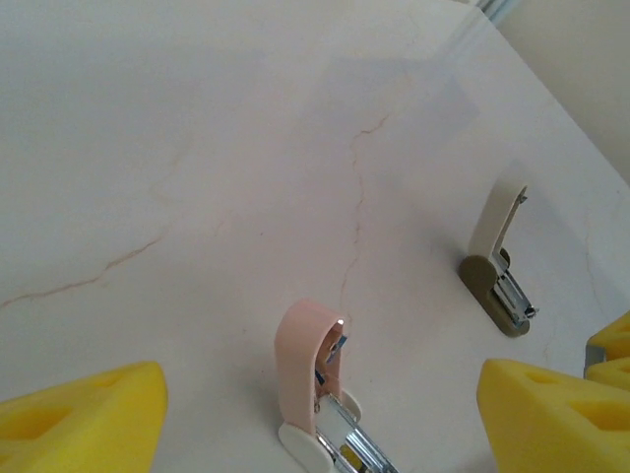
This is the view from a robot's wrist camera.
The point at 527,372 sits 8.1 cm from the camera.
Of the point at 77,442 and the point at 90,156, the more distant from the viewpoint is the point at 90,156.
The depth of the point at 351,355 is 20.2 cm.
